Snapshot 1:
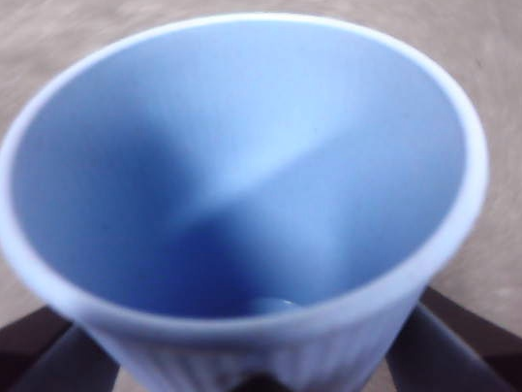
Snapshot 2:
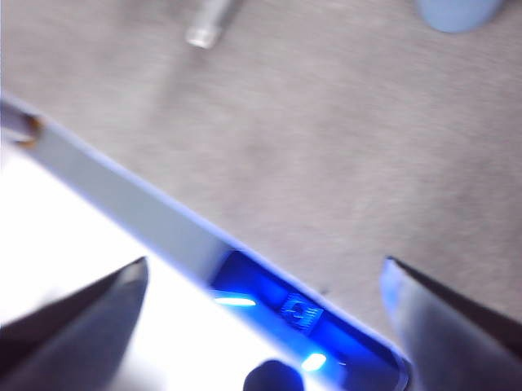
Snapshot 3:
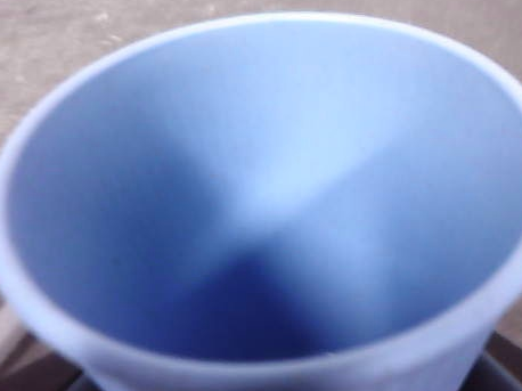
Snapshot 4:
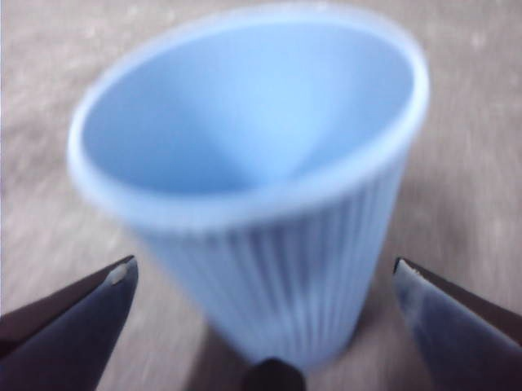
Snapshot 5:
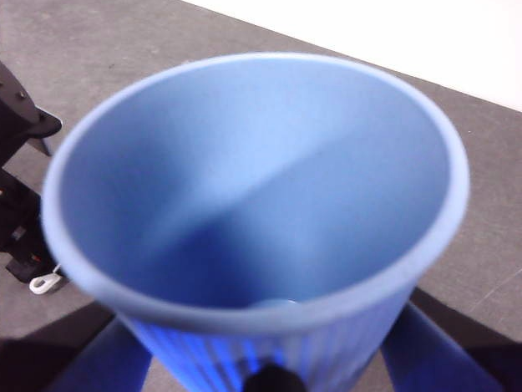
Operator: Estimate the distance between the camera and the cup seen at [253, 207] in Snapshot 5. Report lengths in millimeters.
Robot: I'd say 132 mm.
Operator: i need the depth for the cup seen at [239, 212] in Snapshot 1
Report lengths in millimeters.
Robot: 135 mm from the camera.
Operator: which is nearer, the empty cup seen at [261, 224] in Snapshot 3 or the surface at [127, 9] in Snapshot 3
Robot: Closer: the empty cup seen at [261, 224] in Snapshot 3
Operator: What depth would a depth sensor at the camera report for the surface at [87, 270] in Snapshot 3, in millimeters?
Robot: Around 92 mm.
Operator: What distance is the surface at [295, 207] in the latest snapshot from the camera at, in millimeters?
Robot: 130 mm from the camera.
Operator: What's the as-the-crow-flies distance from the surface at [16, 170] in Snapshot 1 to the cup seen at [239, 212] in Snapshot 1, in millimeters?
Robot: About 71 mm, straight-line.
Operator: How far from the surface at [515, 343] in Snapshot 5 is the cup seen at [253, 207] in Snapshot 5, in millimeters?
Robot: It's about 83 mm.
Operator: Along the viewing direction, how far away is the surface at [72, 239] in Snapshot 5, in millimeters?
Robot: I'd estimate 66 mm.
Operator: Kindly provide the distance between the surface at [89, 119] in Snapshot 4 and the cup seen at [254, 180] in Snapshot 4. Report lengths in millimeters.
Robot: Approximately 70 mm.
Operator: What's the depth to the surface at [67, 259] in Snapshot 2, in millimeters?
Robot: The camera is 378 mm from the surface at [67, 259] in Snapshot 2.
